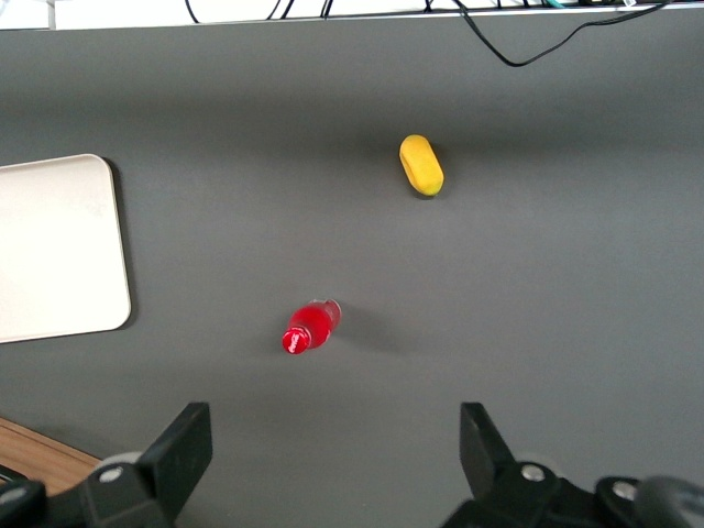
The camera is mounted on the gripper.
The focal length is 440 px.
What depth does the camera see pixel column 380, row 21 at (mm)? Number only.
624

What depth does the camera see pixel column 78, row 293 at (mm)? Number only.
671

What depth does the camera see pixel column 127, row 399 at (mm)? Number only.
680

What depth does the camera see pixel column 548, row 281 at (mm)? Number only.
614

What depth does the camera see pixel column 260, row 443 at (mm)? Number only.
667

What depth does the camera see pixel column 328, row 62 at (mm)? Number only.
631

